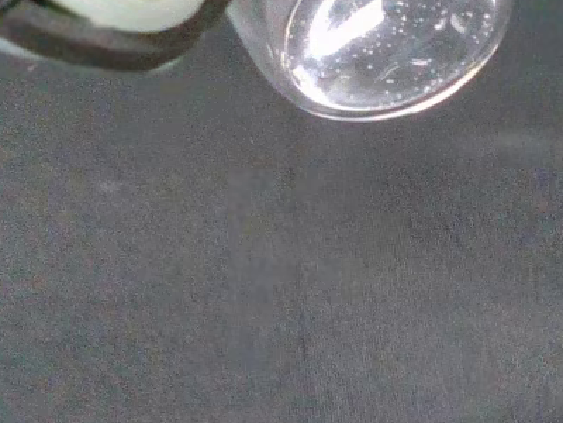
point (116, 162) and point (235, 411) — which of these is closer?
point (235, 411)

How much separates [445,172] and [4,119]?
13.0 centimetres

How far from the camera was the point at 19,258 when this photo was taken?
222 mm

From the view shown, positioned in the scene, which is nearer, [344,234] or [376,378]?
[376,378]

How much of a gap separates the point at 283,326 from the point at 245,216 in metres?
0.038

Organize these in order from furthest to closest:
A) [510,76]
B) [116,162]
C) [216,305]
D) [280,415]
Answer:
1. [510,76]
2. [116,162]
3. [216,305]
4. [280,415]

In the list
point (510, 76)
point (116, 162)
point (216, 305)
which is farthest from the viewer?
point (510, 76)

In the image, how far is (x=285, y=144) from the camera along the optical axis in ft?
0.827

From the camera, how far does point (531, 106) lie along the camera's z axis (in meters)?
0.264

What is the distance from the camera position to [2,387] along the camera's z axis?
0.643ft

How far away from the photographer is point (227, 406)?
7.53 inches

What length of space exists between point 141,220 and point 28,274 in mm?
32

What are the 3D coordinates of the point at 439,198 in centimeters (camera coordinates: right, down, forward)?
(4.4, -0.4, 23.6)

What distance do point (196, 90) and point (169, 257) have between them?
6.9 centimetres

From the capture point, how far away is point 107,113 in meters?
0.262

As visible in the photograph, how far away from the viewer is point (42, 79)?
0.274 m

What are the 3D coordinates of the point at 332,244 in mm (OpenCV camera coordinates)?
(13, 9, 225)

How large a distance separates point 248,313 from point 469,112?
0.101 m

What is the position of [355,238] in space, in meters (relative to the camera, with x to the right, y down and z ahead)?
(0.019, 0.007, 0.226)

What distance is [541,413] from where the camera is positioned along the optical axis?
0.188 metres

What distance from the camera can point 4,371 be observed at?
7.83 inches

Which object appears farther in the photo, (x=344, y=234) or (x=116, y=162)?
(x=116, y=162)
